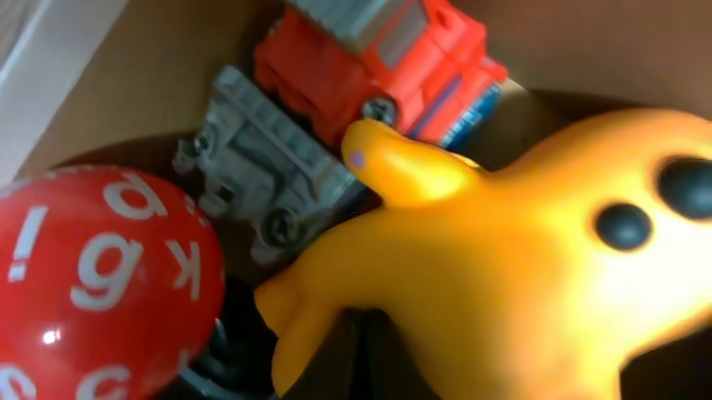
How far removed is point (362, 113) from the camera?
3.56 inches

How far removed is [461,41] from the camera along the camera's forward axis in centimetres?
9.5

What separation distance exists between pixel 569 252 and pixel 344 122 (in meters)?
0.058

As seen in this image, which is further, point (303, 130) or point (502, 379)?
point (303, 130)

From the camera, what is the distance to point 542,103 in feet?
0.410

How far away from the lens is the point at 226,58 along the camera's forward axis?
11.6cm

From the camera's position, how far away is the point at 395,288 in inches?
3.22

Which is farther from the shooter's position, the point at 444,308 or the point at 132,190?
the point at 132,190

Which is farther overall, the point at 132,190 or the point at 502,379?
the point at 132,190

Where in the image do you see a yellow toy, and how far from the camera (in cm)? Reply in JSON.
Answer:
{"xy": [502, 267], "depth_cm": 7.5}

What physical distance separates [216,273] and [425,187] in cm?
6.9

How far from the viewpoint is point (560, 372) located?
0.235 ft

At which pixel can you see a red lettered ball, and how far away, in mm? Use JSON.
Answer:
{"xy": [100, 277], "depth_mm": 83}

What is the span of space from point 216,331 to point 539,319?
0.347ft

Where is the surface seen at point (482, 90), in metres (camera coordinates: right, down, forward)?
(0.035, -0.031, 0.102)

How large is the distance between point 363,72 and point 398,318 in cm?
5.9

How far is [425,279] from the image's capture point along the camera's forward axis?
0.079 metres

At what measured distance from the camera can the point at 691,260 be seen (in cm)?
7.0

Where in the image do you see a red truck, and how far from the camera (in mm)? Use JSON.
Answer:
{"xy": [378, 56], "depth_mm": 86}

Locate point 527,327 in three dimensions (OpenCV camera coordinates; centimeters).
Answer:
(3.4, 2.5, 7.2)
